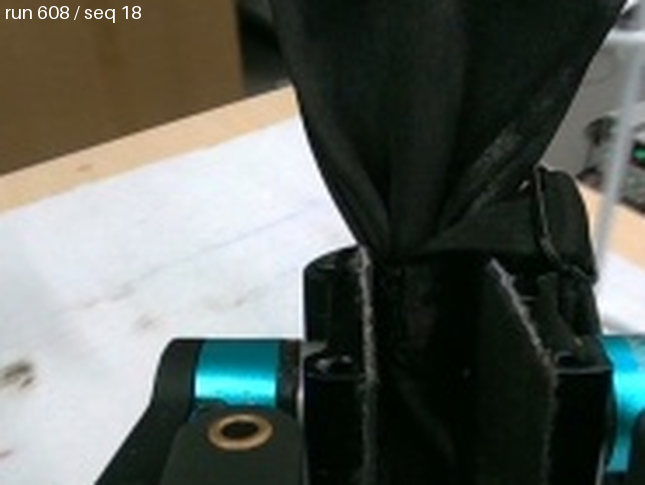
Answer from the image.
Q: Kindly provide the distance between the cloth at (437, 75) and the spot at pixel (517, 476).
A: 49 millimetres
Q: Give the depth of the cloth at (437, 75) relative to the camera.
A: 95 millimetres
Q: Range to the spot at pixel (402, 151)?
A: 96 millimetres
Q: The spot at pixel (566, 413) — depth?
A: 76 millimetres
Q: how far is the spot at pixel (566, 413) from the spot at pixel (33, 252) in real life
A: 479 millimetres
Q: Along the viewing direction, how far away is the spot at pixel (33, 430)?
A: 374 millimetres
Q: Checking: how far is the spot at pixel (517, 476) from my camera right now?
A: 83 millimetres
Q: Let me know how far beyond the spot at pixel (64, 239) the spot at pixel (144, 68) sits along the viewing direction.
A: 1523 millimetres
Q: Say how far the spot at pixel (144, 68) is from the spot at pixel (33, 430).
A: 1784 millimetres
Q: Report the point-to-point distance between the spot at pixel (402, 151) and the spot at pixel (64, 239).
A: 457 millimetres
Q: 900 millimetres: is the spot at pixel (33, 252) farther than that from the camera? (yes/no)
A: no
